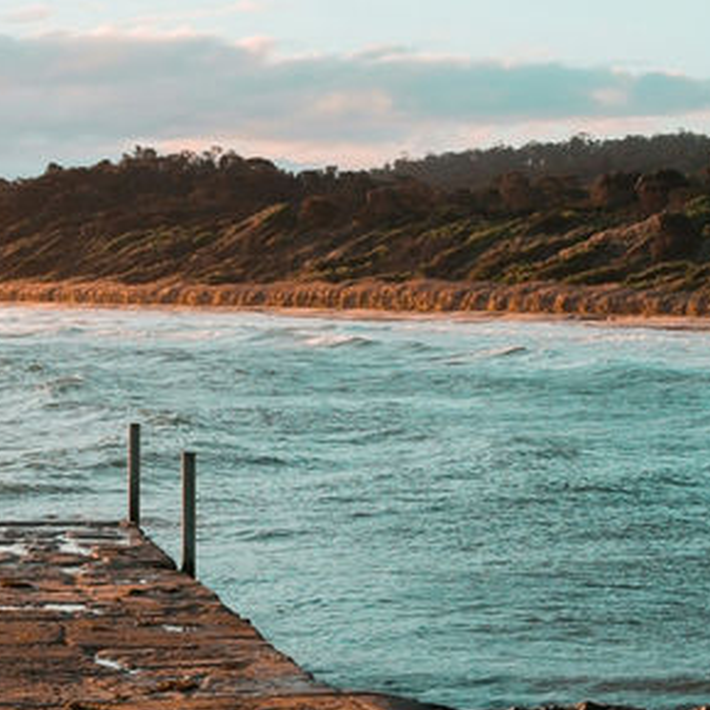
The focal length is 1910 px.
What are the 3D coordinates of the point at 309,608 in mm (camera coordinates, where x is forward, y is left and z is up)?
(15414, 367, -2027)

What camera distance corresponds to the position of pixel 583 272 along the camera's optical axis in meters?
64.3

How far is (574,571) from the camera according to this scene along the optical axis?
56.8ft

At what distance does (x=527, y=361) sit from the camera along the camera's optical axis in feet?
130

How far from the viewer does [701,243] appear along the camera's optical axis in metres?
63.9

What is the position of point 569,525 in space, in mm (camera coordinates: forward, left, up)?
(20027, -2200, -1750)

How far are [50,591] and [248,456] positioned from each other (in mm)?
14472

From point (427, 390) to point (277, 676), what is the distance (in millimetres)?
25330

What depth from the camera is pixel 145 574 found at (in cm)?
1315

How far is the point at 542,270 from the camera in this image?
215ft

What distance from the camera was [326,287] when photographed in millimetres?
70633

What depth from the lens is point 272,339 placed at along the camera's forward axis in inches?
1885

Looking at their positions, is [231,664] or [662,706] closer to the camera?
[231,664]

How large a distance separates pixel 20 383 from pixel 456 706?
27.1 meters

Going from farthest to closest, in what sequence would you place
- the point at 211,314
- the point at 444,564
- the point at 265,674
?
the point at 211,314 > the point at 444,564 > the point at 265,674

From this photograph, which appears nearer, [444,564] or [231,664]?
[231,664]

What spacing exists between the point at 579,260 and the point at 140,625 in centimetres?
5569

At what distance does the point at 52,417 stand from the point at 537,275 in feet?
115

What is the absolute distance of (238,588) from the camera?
1639 centimetres

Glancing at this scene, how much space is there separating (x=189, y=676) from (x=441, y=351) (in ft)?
110

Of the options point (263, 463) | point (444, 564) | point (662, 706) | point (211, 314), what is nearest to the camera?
point (662, 706)

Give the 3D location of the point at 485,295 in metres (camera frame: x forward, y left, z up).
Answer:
(63.83, -4.33, 2.00)

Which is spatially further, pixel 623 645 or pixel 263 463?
pixel 263 463
